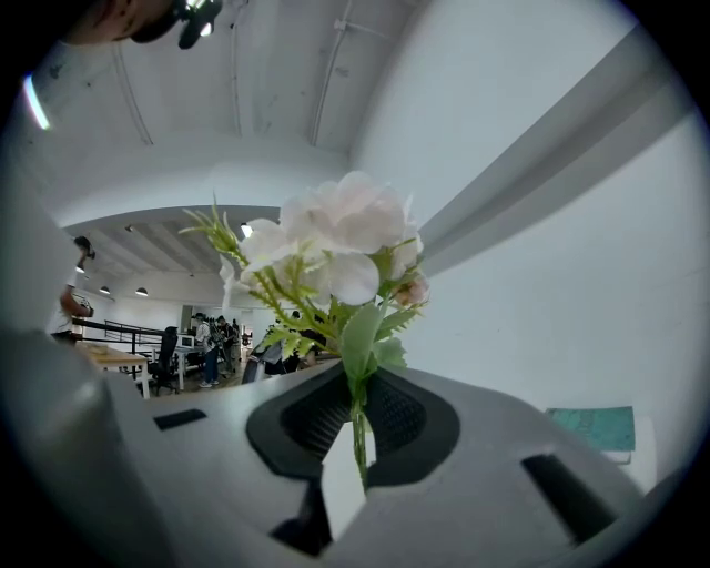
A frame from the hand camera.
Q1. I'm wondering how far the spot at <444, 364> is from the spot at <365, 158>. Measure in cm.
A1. 159.0 centimetres

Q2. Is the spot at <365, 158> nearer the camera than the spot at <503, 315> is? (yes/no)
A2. no

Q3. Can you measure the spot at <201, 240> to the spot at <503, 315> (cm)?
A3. 555.0 centimetres

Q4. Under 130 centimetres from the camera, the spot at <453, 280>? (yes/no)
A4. yes

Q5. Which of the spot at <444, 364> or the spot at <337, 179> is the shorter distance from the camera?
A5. the spot at <444, 364>

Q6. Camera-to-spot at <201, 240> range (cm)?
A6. 341.4 centimetres

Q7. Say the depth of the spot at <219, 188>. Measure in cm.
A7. 117.4 centimetres

